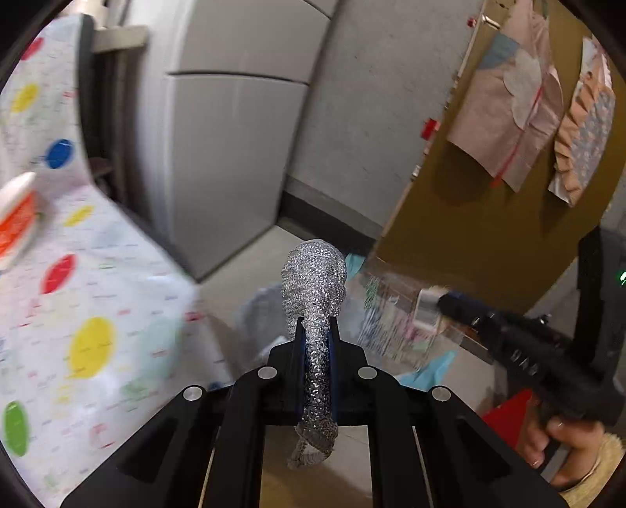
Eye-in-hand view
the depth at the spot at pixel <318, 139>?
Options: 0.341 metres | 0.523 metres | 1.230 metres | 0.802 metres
0.802 metres
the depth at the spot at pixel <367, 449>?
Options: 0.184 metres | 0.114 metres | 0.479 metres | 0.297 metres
0.479 metres
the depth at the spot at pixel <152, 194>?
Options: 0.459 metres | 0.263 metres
0.459 metres
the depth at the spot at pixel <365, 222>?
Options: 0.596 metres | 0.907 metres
0.907 metres
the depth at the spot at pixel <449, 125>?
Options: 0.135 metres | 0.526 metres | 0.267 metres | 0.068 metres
0.526 metres
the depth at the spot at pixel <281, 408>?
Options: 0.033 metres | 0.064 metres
0.064 metres
